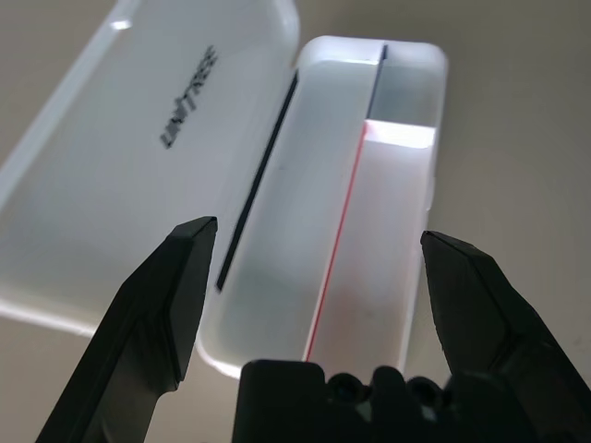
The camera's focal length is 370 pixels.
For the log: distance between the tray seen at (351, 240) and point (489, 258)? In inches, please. 3.4 inches
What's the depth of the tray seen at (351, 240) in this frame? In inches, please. 7.0 inches
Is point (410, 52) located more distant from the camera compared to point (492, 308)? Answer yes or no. yes
